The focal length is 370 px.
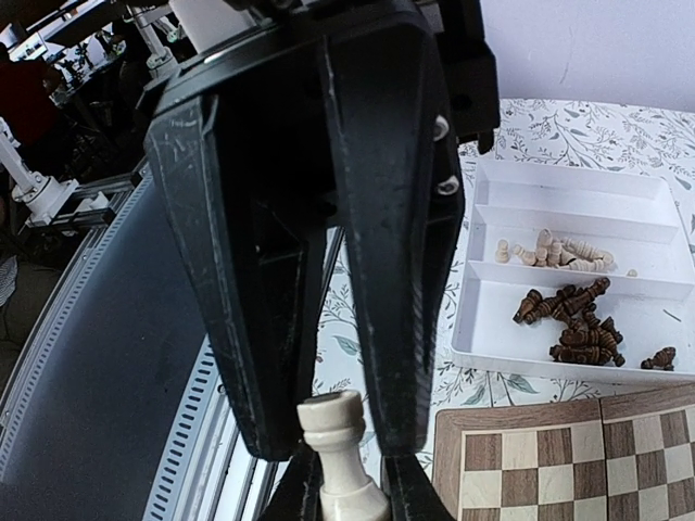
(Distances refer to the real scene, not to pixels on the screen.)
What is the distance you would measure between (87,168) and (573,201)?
3.460 m

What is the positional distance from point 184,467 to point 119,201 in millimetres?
611

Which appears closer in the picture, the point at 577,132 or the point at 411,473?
the point at 411,473

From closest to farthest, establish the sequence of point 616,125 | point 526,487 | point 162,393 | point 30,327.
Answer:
point 526,487
point 162,393
point 616,125
point 30,327

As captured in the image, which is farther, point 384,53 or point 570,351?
point 570,351

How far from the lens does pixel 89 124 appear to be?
2628 millimetres

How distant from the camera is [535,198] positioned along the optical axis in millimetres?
425

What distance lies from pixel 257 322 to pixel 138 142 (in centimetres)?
344.4

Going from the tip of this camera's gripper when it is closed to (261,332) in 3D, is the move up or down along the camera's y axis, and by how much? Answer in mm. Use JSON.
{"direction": "up", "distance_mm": 38}

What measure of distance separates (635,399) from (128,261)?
0.706m

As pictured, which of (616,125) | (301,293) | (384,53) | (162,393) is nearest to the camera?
(384,53)

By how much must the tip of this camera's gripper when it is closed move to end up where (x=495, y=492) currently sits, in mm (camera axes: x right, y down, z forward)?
(111, 128, 136)

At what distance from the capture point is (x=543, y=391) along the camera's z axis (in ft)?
0.950

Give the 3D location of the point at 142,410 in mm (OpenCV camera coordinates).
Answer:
(-247, 183, 370)

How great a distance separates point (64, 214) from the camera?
72.4 cm

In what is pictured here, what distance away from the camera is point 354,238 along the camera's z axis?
0.062 m

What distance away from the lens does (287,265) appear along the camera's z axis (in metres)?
0.099

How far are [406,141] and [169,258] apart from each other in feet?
1.794

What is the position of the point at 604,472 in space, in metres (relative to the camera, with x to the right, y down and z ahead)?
(0.201, 0.169, 0.209)

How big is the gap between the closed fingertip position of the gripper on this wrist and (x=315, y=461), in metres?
0.025

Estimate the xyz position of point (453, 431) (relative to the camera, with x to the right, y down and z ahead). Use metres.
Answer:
(0.085, 0.141, 0.270)

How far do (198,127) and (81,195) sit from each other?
95.6cm

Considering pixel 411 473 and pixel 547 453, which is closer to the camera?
pixel 411 473

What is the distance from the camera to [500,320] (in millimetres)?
342

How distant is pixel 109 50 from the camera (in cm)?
259.3

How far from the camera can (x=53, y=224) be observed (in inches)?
28.04

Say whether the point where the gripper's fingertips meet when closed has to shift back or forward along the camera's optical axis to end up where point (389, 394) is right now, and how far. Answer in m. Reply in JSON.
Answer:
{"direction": "back", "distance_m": 0.033}
